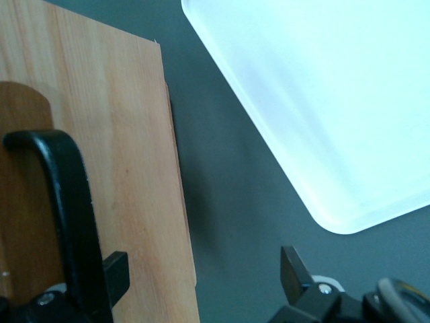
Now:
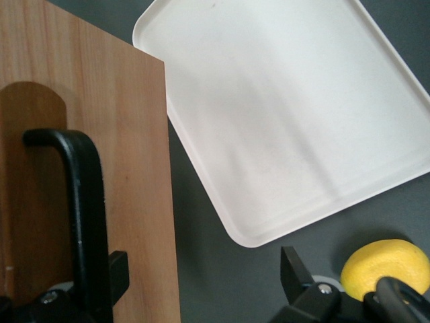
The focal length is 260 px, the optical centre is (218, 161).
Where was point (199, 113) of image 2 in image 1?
[271, 79]
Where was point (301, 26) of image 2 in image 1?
out of view
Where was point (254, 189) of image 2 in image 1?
[347, 165]
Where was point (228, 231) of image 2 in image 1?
[313, 214]
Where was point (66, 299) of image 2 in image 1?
on the gripper
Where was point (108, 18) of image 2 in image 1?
out of view
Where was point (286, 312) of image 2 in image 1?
on the gripper
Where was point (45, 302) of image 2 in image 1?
on the gripper
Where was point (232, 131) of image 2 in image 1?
[317, 97]
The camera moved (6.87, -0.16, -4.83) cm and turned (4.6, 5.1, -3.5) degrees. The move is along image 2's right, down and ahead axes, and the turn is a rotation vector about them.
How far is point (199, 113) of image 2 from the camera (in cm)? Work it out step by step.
Same point in image 1: (271, 79)
Lens distortion: small
With the camera's turn undone = (271, 79) rotated by (-4.6, -5.1, 3.5) degrees = (250, 105)
Parallax in x = 250 - 199 = 51 px
Pixels from centre = 250 - 218 = 32 px
Depth = (focal length * move right - pixels from centre * move ahead) / parallax = (260 * 6.87 - 32 * (-4.83)) / 51 = (1786.2 - (-154.56)) / 51 = 1940.76 / 51 = 38.1 cm
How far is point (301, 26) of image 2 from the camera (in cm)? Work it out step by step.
Same point in image 1: out of view, so can't triangulate
Estimated depth ~ 30.6 cm
